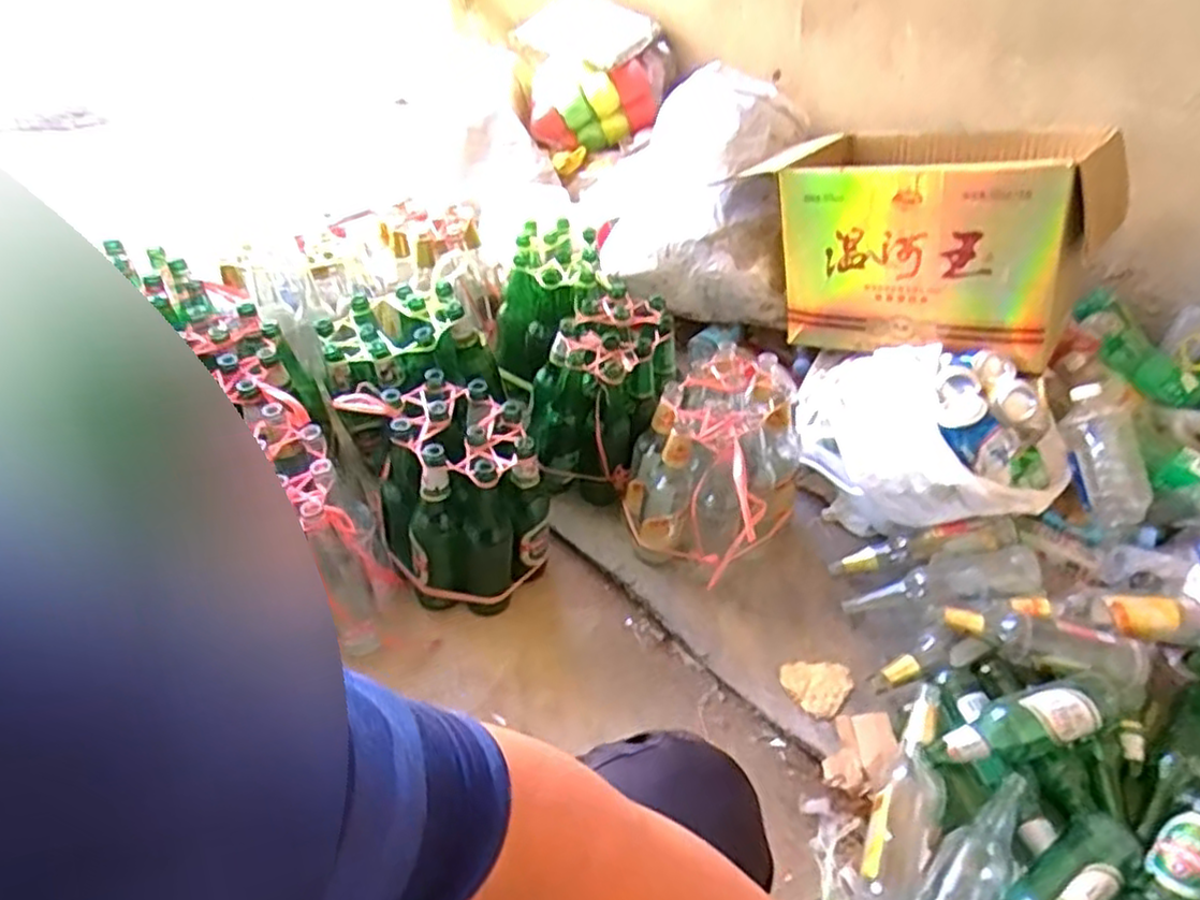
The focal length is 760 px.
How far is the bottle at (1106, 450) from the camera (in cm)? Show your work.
Endpoints: (1087, 384), (1126, 529)
Actual size ≈ 22.0 cm
Size in pixels = √((1126 - 1087)² + (529 - 384)²) = 150 px
Distance = focal length × actual size / size in pixels = 760 × 22.0 / 150 = 111.5 cm
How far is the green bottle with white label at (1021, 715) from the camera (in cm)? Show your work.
Endpoints: (929, 757), (1111, 693)
Actual size ≈ 22.6 cm
Size in pixels = √((1111 - 929)² + (757 - 693)²) = 193 px
Distance = focal length × actual size / size in pixels = 760 × 22.6 / 193 = 89.0 cm
